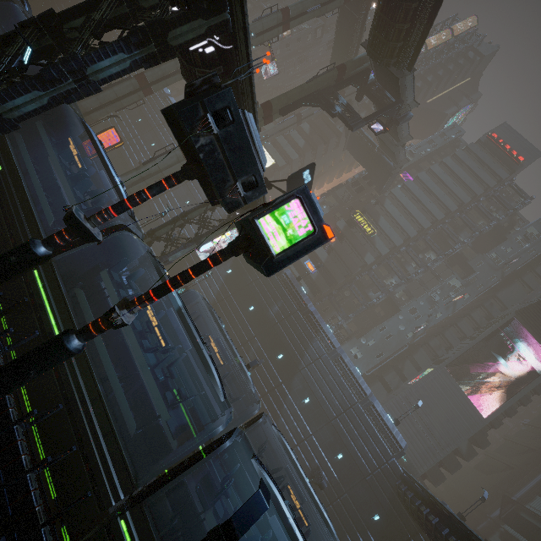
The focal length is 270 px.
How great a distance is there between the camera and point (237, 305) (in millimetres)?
33812

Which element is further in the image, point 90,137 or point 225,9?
point 90,137

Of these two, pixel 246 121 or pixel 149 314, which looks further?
pixel 149 314

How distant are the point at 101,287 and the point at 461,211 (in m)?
56.1

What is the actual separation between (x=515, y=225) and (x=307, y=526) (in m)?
63.4

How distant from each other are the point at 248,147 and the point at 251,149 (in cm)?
10

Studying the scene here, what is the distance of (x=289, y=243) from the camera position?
4984 mm

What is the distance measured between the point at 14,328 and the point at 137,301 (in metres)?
6.98

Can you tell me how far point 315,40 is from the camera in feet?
222

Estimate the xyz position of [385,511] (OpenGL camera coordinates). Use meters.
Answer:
(11.30, -23.81, -26.69)

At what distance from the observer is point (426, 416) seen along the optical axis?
38.7 m

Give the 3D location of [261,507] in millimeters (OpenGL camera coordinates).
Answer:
(-168, -4475, -5105)

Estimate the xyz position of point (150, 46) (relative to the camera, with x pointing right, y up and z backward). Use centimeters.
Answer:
(-422, 790, -955)

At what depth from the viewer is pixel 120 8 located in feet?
33.7

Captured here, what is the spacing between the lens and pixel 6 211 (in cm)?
1038

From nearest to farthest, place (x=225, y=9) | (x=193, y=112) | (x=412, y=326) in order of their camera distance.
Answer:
(x=193, y=112) < (x=225, y=9) < (x=412, y=326)

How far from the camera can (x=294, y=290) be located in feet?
112

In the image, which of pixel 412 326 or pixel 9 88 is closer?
pixel 9 88

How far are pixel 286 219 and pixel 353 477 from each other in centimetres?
3277

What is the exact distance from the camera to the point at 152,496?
7.36 metres

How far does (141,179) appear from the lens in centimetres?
2608

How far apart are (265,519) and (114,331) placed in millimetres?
13006

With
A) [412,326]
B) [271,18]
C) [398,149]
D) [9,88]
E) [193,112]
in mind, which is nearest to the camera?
[193,112]
